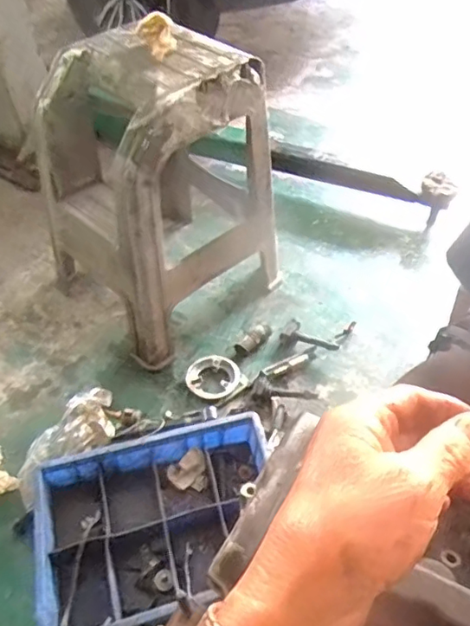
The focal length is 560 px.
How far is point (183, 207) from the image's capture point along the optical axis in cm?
168.3

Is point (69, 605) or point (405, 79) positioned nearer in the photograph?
point (69, 605)

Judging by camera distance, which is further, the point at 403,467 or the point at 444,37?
the point at 444,37

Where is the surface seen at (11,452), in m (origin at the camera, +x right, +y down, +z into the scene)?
(-0.470, 0.293, 1.199)

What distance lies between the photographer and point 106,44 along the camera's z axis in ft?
3.843

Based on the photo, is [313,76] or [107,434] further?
[313,76]

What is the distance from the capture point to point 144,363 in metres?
1.322

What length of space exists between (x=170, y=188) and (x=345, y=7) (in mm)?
1297

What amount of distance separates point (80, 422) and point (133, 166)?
51.6cm

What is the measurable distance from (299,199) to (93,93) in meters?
0.692

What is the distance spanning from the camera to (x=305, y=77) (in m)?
2.182

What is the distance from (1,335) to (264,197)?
0.738 meters

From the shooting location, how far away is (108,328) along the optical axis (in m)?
1.422

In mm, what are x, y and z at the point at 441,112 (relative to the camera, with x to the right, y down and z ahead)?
(862, -833, 2322)

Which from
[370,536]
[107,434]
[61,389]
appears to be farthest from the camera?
[61,389]

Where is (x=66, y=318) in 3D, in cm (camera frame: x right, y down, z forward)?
(-43.1, 1.3, 145.3)

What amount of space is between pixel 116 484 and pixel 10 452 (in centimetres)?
27.2

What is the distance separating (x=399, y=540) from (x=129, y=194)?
92.8 cm

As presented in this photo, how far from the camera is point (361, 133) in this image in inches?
85.71

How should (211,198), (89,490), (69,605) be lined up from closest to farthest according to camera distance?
(69,605) → (89,490) → (211,198)

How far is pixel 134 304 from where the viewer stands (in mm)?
1265

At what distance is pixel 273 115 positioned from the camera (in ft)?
6.604

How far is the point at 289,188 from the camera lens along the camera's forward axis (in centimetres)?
173.0
